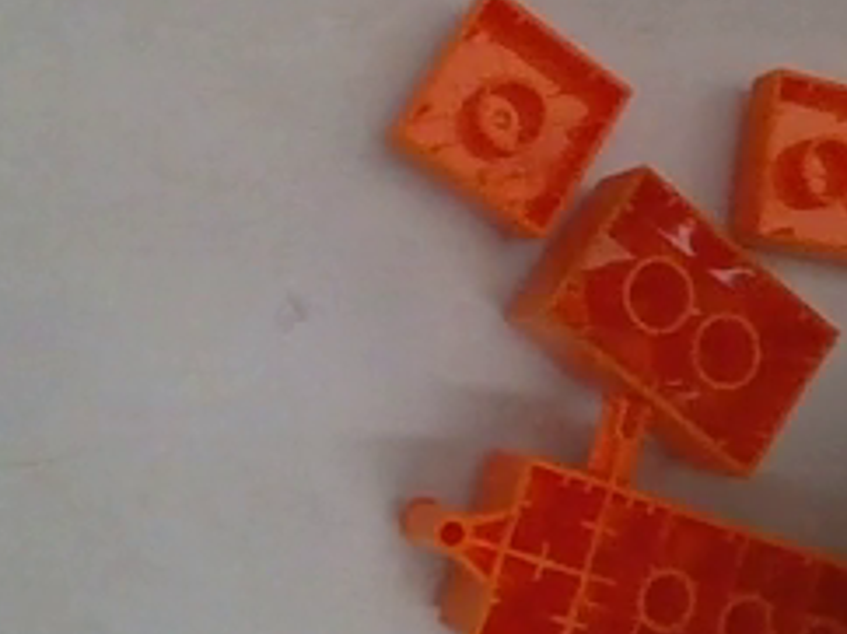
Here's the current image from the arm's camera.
If the square plate located at (509, 113) marks the destination, how far should the long toothed brick located at (712, 611) travel left/right, up/down and forward/back as the camera sees it?
left 1.4 inches, up 3.3 inches, forward 0.2 inches
In the robot's view, is the square plate located at (509, 113) narrower than 3 inches?
yes
